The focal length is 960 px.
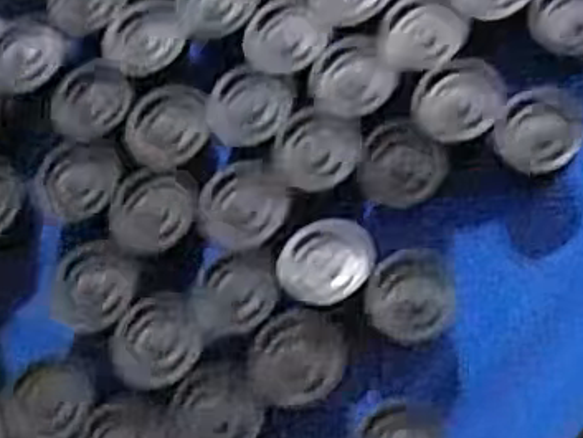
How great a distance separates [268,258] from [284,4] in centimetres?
11.5

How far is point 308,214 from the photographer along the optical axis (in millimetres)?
390

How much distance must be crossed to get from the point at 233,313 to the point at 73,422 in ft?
0.242

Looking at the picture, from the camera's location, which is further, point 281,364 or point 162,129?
point 162,129

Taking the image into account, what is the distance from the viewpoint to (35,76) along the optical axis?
42.7 centimetres

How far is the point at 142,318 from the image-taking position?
0.389 meters

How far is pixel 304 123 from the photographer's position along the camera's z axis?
1.326ft

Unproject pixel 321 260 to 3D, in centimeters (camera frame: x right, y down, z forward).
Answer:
(1.2, 1.6, 38.3)

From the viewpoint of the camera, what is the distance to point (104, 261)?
39.8 centimetres

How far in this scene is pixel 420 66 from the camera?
0.406m

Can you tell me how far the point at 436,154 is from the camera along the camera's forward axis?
38.5 centimetres

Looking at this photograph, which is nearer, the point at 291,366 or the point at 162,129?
the point at 291,366

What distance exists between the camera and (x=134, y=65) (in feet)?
1.388

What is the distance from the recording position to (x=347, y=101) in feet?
1.328

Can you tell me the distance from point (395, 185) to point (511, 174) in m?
0.049

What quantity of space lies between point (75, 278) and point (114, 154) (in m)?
0.055

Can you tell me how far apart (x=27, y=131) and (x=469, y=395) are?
0.716 feet

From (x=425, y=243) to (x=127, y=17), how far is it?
0.168 metres

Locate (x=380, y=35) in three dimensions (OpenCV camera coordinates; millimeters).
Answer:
(39, -79, 411)

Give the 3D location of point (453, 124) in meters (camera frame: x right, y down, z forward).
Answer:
(0.066, -0.038, 0.387)
